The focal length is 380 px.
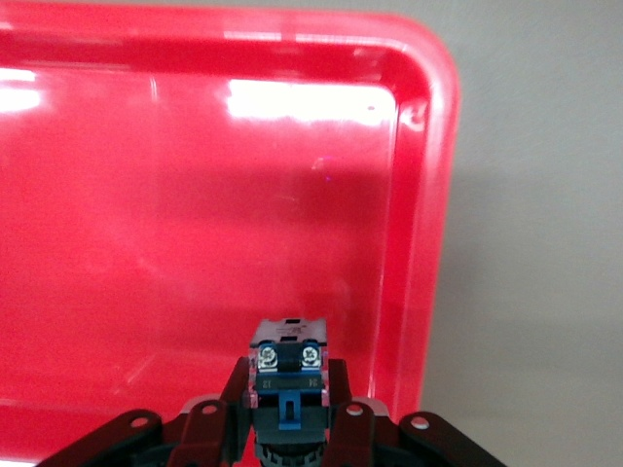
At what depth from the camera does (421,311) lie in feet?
0.65

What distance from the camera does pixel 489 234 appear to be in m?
0.21

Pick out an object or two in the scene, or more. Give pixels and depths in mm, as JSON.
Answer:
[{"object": "red tray", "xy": [195, 196], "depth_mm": 211}]

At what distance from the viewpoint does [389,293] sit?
8.37 inches

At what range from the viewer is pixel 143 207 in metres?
0.21

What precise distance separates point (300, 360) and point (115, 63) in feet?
0.58

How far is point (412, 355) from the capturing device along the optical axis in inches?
8.03

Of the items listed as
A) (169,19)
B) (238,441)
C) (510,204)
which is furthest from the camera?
(510,204)

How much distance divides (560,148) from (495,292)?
0.08m

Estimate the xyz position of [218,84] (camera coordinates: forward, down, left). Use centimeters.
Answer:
(19.6, -8.0, 5.0)

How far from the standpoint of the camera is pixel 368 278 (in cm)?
21.7

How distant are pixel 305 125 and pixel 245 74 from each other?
0.04 m

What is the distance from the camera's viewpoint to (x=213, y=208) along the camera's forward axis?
0.21 metres

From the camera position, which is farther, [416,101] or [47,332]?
[47,332]

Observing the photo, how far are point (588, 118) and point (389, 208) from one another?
110mm

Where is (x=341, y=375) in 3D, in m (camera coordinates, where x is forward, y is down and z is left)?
(0.144, 0.053, -0.010)

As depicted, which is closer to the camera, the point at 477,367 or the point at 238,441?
the point at 238,441

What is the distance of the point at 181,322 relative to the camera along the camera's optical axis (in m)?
0.23
